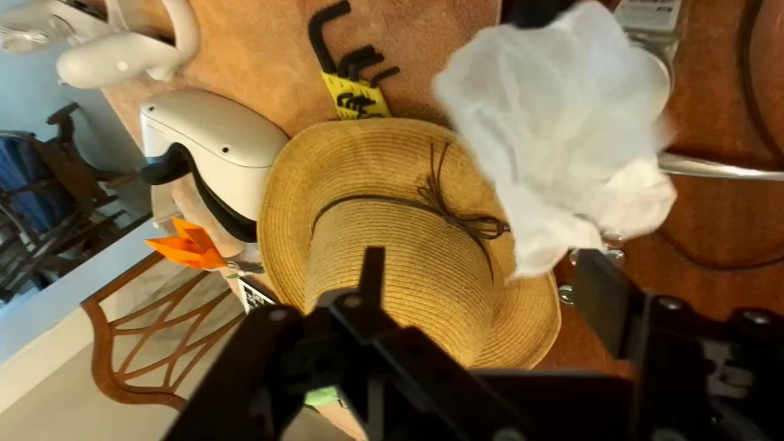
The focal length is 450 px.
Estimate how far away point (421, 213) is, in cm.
37.9
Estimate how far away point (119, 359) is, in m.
1.127
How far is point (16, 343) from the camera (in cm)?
124.7
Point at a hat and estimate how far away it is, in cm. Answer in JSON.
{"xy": [397, 258], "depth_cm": 34.7}
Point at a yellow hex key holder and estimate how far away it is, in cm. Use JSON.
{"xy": [354, 95], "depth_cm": 39.3}
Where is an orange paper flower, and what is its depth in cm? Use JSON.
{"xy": [187, 245], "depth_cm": 46.3}
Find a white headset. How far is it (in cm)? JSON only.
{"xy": [214, 135], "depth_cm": 42.5}
